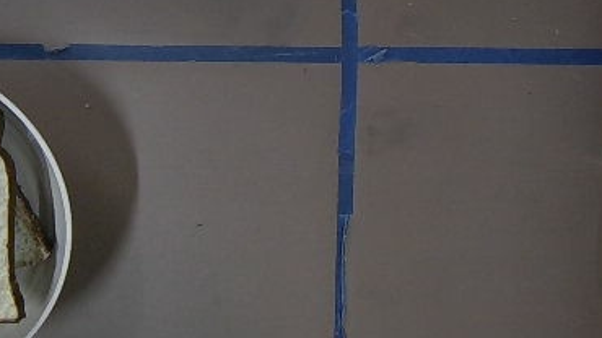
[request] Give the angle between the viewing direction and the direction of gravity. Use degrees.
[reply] 10 deg
